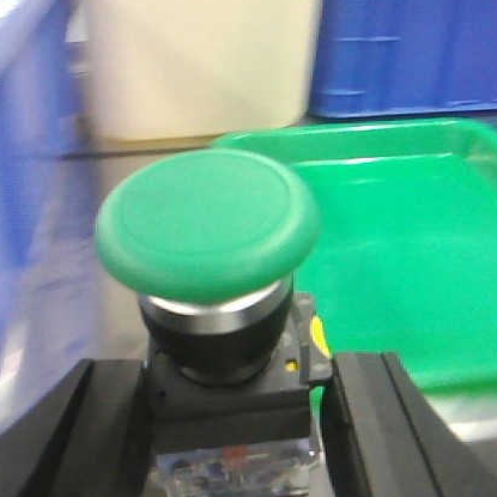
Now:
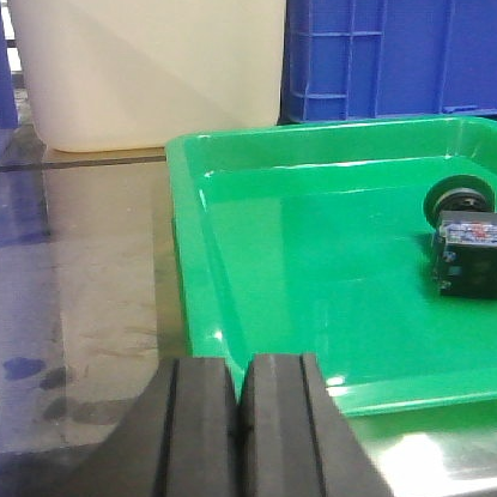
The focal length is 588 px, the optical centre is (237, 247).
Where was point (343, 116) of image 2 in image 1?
[362, 109]
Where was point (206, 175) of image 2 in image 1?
hidden
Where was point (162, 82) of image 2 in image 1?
[206, 84]
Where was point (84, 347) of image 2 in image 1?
hidden
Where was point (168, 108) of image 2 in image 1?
[210, 105]
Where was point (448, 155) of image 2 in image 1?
[444, 153]
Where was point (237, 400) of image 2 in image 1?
on the gripper
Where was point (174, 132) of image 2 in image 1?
[215, 125]
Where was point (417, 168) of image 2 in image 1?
[418, 165]
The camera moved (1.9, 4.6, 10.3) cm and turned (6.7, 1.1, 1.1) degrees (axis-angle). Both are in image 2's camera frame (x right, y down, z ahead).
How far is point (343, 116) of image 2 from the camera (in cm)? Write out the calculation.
In image 1: (362, 109)
Lens distortion: small
Corrected for the turn = (362, 109) rotated by (-6.7, -1.1, -1.1) degrees = (346, 178)
Parallax in y = 178 - 116 = 62 px
Pixels from centre = 178 - 247 = -69 px
Depth = (focal length · move down - pixels from centre · move ahead) / parallax = (588 · 4.6 - (-69) · 10.3) / 62 = (2704.8 - (-710.7)) / 62 = 3415.5 / 62 = 55.1 cm
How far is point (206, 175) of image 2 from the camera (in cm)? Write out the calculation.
In image 1: hidden, so can't triangulate
Depth by eye ≈ 44.7 cm
